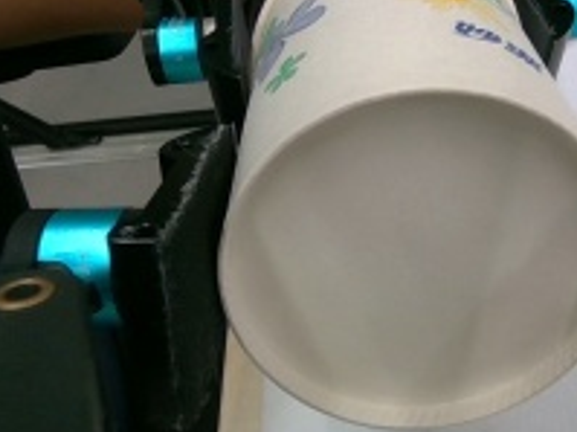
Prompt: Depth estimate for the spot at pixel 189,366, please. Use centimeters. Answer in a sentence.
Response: The depth of the spot at pixel 189,366 is 8.4 centimeters.

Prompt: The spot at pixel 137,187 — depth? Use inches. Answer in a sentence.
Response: The spot at pixel 137,187 has a depth from the camera of 55.7 inches.

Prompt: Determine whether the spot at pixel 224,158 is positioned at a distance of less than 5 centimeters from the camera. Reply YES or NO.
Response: NO

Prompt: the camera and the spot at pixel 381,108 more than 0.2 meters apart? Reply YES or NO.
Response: NO

